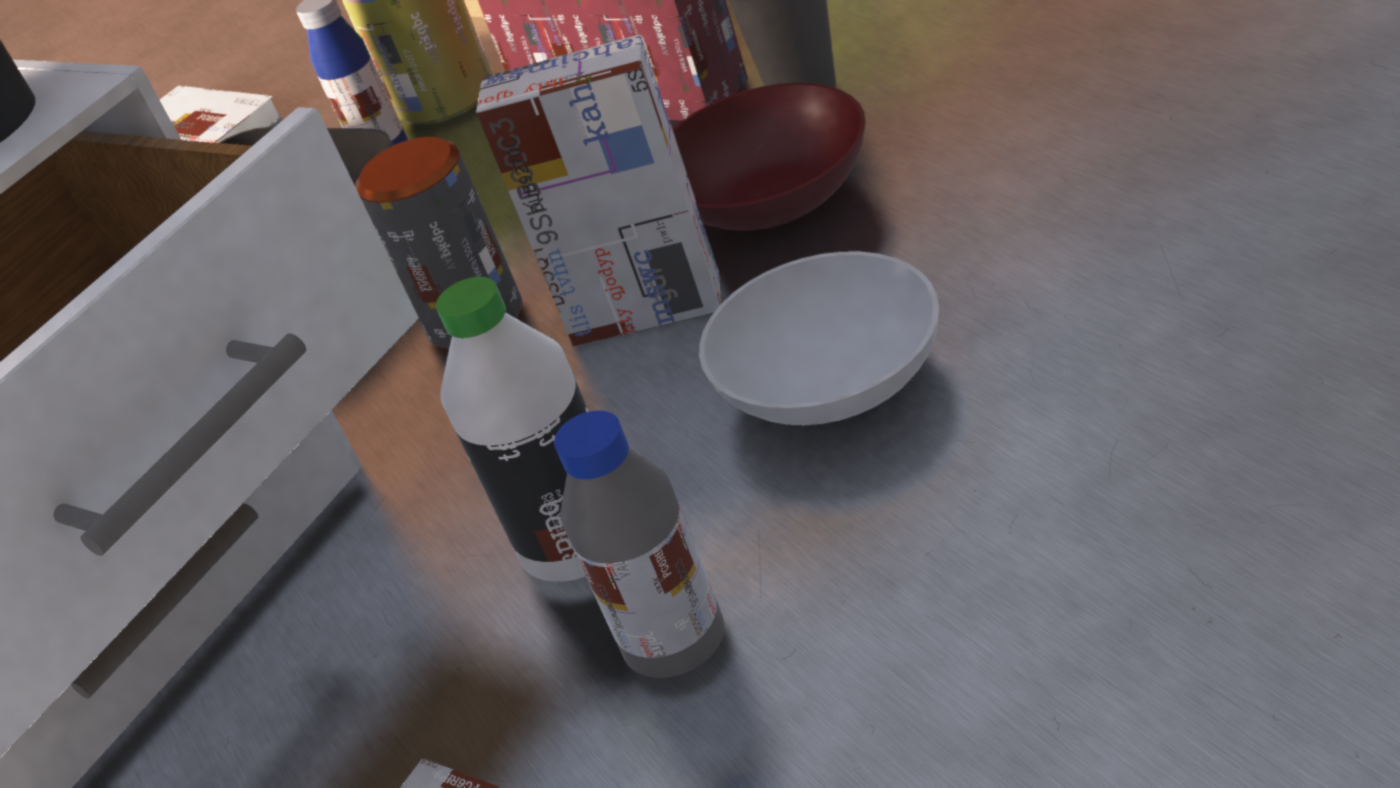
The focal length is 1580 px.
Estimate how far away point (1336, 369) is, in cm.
78.1
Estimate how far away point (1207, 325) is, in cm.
83.1
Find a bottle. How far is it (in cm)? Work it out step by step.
Position in the image: (511, 420)
Edge pixels: (467, 455), (583, 399)
Size in the image = √((583 - 467)² + (455 - 399)²) = 129 px
True size ≈ 6.2 cm
Distance from the camera = focal length · true size / size in the image = 1580 · 6.2 / 129 = 75.9 cm
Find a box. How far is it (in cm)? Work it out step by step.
Position in the image: (601, 190)
Edge pixels: (553, 58), (642, 329)
Size in the image = √((642 - 553)² + (329 - 58)²) = 285 px
True size ≈ 17.3 cm
Distance from the camera = focal length · true size / size in the image = 1580 · 17.3 / 285 = 95.9 cm
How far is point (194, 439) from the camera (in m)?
0.63
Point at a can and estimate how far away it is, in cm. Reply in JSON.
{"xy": [433, 226], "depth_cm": 94.1}
